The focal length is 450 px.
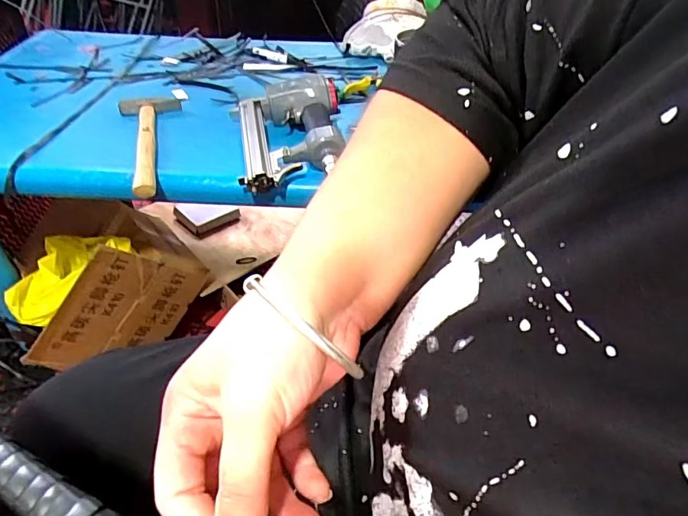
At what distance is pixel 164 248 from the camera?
903 millimetres

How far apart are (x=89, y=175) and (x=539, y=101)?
58.5cm

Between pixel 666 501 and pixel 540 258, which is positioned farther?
pixel 540 258

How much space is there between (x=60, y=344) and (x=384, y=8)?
186.0cm

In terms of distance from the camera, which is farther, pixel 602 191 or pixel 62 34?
pixel 62 34

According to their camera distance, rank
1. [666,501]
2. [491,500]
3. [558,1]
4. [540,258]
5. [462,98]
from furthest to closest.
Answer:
[462,98]
[558,1]
[540,258]
[491,500]
[666,501]

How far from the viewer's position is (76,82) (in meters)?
0.853

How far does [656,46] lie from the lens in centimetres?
16.7

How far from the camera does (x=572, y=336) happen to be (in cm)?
14.5

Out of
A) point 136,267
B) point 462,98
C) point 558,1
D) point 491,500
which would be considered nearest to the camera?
point 491,500

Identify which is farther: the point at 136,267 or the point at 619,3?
the point at 136,267

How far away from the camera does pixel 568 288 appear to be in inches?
5.77

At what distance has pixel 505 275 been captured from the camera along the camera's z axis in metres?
0.167

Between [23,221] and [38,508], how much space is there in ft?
3.447

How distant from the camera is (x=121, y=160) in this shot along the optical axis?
2.139 feet

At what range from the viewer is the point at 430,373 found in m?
0.170

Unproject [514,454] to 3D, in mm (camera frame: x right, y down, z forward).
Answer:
(52, 61, 140)

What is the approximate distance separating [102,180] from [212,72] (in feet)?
1.351

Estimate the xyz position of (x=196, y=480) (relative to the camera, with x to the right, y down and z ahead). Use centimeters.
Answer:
(-6.2, 9.4, 19.1)

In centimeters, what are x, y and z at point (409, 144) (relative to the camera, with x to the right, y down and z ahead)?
(3.4, -5.9, 23.8)

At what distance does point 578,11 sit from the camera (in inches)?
7.67

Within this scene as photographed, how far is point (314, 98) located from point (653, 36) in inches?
22.76

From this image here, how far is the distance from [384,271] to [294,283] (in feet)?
0.152
